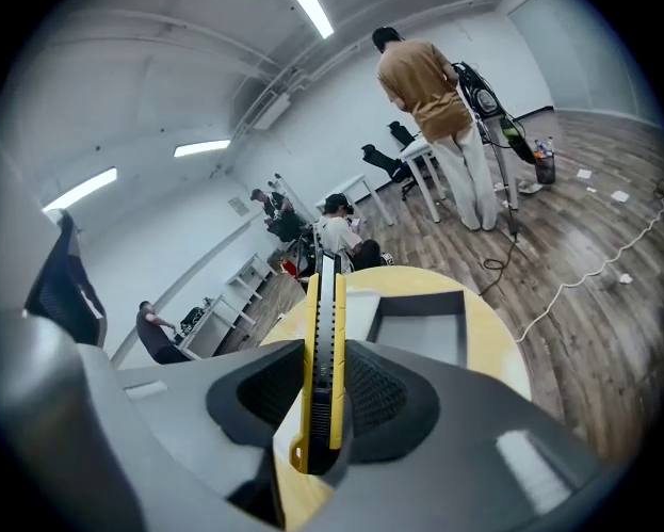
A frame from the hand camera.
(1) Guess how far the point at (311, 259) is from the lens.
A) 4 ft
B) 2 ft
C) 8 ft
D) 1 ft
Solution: A) 4 ft
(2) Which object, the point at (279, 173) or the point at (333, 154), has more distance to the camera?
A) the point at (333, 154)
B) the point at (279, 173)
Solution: B) the point at (279, 173)
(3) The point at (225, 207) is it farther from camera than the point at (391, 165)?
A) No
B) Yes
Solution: B) Yes
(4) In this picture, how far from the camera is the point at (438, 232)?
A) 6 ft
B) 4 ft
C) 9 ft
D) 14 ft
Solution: B) 4 ft
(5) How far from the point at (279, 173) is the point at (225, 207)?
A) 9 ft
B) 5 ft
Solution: B) 5 ft
